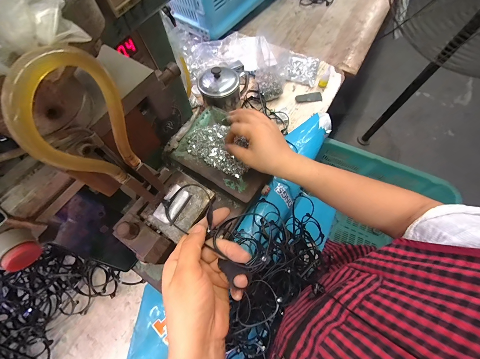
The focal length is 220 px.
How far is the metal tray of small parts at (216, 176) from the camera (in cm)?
45.2
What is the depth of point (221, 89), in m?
0.49
